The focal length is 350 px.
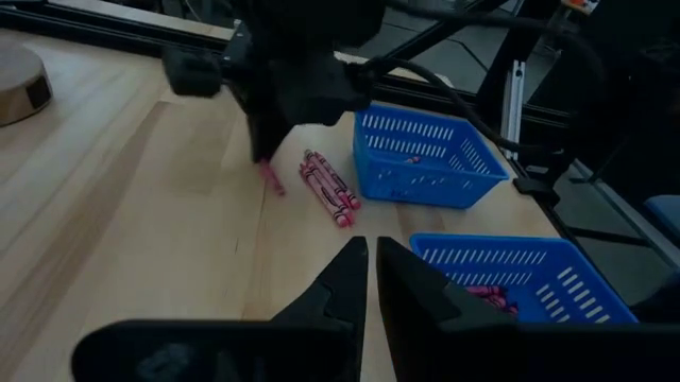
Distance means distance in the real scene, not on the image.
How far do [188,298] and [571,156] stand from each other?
0.678 meters

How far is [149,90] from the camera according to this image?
41.7cm

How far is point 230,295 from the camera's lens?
0.242 m

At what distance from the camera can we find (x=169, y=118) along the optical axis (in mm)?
384

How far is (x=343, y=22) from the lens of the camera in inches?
7.81

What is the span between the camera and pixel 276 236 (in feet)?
0.963

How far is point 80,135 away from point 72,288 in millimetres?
179

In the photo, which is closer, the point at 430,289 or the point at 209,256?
the point at 430,289

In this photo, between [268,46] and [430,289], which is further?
[268,46]

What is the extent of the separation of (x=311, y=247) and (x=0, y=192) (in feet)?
0.792

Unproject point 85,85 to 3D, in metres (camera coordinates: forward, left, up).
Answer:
(0.394, 0.297, 0.126)

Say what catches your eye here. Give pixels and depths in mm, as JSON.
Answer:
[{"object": "crayon", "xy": [274, 180], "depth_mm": 345}]

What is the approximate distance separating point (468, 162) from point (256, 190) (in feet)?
0.809

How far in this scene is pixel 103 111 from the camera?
36.4 cm

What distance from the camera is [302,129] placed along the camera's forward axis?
1.419 ft

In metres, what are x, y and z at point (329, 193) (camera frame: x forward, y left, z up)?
(0.340, 0.012, 0.001)

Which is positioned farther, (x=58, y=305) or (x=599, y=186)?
(x=599, y=186)

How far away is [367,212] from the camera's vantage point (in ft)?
1.128
